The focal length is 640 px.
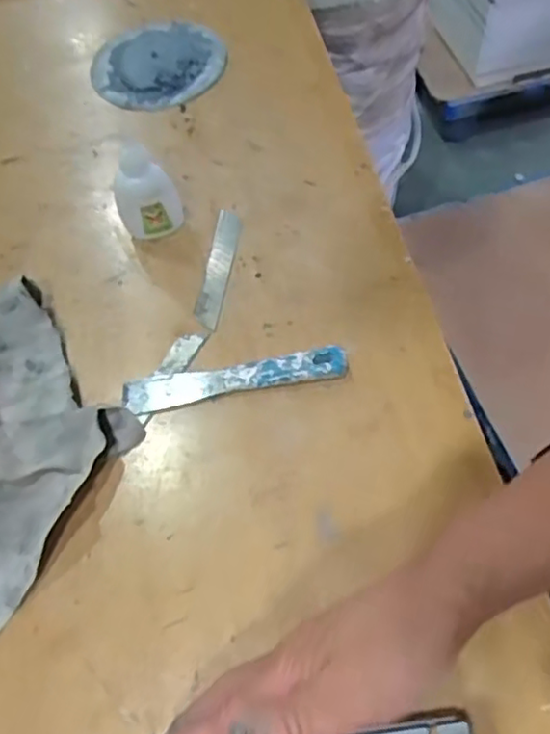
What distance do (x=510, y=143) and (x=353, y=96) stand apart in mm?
780

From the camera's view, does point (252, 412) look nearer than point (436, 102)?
Yes

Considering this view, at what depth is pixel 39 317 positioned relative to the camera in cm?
42.6

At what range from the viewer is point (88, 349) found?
17.05 inches

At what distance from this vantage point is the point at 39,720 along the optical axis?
32.4 centimetres

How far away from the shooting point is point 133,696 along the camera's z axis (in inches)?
12.83

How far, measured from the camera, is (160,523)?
0.367 meters

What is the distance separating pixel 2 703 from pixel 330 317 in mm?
290

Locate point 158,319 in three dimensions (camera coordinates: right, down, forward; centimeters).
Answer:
(-7.9, -3.2, 43.7)

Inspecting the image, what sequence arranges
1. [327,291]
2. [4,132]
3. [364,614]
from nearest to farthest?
[364,614], [327,291], [4,132]

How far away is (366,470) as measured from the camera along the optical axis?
1.222 feet

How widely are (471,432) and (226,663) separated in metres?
0.188

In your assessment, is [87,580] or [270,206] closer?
[87,580]

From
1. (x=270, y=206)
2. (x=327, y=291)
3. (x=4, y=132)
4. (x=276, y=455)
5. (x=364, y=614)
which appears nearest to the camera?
(x=364, y=614)

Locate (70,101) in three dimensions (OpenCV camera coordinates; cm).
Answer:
(-17.4, -22.6, 55.6)

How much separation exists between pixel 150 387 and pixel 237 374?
0.187 ft

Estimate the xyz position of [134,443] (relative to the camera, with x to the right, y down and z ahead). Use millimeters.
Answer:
(-86, 47, 393)

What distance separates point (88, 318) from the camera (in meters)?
0.446

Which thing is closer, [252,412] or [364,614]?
[364,614]

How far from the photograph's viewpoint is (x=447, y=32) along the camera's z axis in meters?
1.493

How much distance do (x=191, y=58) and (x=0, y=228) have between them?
0.224m

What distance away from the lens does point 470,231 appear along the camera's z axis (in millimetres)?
1218

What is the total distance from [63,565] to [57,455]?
2.47 inches
